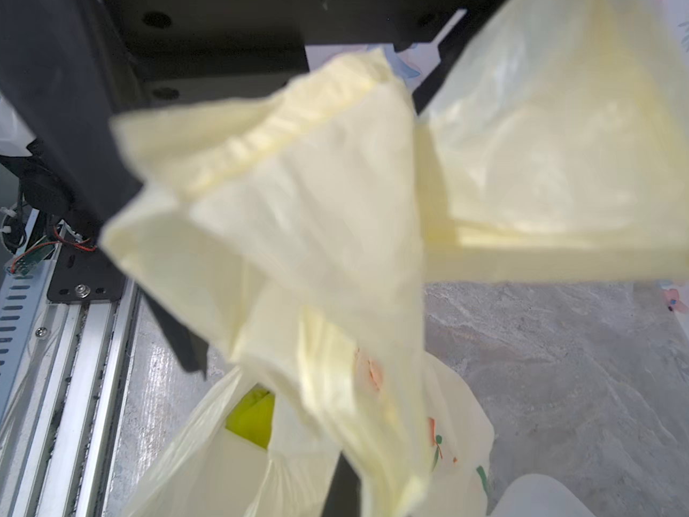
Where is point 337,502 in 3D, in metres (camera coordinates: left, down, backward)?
(0.001, 0.046, -0.074)

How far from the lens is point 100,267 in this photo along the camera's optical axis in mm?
435

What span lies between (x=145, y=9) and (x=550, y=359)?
0.506 meters

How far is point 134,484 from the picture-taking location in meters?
0.358

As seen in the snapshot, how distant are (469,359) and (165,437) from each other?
33.8 centimetres

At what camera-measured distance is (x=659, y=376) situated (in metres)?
0.447

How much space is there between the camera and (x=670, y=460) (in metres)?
0.404

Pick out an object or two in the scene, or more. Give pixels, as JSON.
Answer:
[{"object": "green pear", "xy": [250, 416]}]

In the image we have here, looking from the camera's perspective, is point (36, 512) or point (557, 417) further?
point (557, 417)

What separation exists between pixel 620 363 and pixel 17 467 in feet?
2.198

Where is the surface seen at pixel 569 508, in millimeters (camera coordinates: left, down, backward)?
(-188, 194, -290)

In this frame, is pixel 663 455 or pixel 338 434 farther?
pixel 663 455

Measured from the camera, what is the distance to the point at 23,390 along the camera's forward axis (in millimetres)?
383

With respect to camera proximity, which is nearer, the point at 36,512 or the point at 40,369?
the point at 36,512

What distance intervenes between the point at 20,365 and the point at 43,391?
37 mm

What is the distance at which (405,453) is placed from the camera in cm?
7.1

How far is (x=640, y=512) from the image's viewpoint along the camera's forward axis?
14.87 inches

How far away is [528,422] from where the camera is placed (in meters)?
0.408
